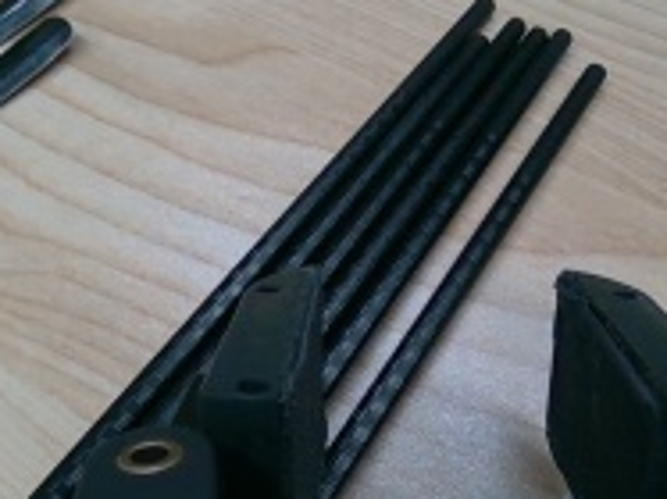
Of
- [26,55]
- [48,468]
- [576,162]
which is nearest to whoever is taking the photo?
[48,468]

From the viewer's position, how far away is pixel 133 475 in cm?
6.5

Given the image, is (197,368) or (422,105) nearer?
(197,368)

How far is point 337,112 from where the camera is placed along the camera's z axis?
6.11 inches

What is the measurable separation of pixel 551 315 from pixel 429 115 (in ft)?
0.16

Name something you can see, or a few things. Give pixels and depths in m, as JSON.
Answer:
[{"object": "black chopsticks", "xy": [408, 219], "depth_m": 0.135}]

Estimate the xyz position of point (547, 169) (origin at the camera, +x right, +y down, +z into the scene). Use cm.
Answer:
(4.0, -1.5, 14.3)

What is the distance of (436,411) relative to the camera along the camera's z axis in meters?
0.12

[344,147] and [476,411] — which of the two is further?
[344,147]

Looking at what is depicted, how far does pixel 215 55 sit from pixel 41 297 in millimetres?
65

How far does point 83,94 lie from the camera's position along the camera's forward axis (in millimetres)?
163

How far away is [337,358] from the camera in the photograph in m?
0.12

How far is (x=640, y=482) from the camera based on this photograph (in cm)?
6.8

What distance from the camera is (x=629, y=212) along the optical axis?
13.6 centimetres

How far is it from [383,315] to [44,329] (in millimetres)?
55

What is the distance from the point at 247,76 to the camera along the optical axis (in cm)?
16.4

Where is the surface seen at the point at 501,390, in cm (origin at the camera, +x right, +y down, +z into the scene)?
(2.6, 2.2, 11.6)

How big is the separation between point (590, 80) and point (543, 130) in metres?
0.02
